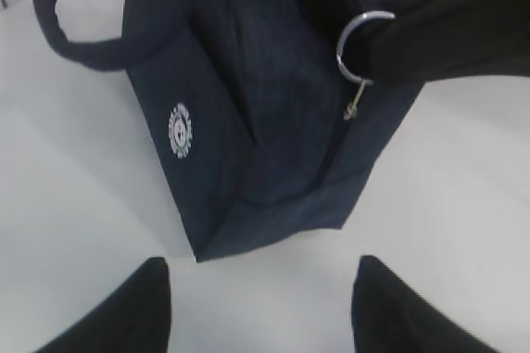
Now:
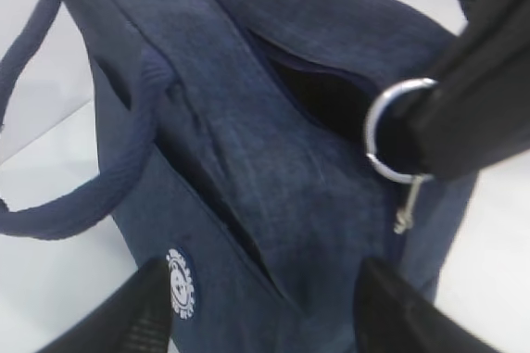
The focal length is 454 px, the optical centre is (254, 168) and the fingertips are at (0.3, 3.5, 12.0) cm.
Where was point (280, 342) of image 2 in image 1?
[248, 177]
